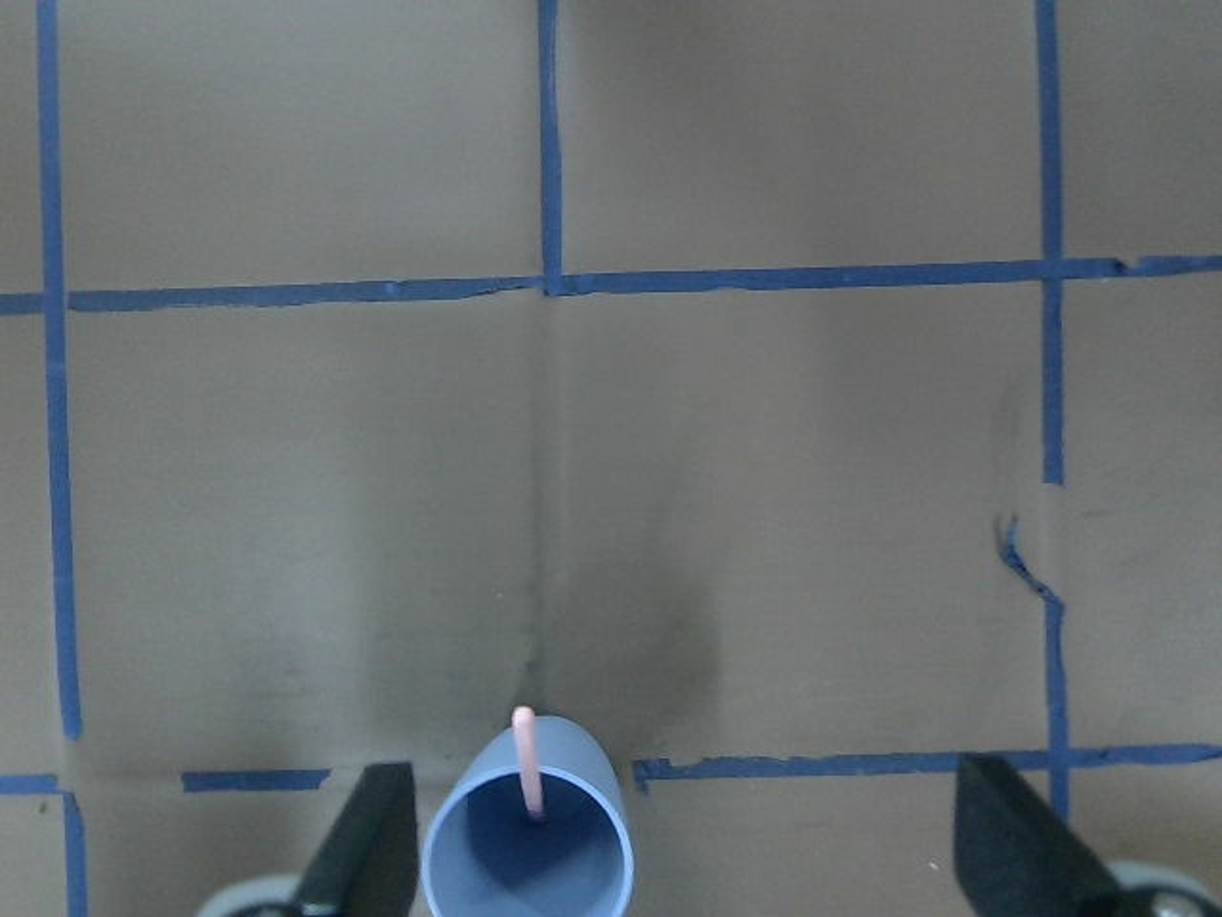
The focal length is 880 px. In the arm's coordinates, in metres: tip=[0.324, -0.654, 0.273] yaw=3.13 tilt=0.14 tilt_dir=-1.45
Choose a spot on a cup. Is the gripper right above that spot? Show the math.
Cup: at (493, 860)
Spot straight below the gripper: (652, 601)
Gap right in the picture ≈ -0.072 m
Gap up in the picture ≈ -0.107 m
Picture right, in the arm's axes = (cos(yaw), sin(yaw)) = (cos(3.13), sin(3.13)) = (-1.000, 0.012)
Picture up, in the arm's axes = (-sin(yaw), cos(yaw)) = (-0.012, -1.000)
Move = gap right × picture right + gap up × picture up = -0.072 × (-1.000, 0.012) + (-0.107) × (-0.012, -1.000) = (0.073, 0.106) m
Goal = tip + move = (0.324, -0.654) + (0.073, 0.106) = (0.397, -0.548) m
Distance to move = √(0.073² + 0.106²) = 0.129 m
Lined up (within 0.02 m)? 0.129 ≥ 0.02, so no
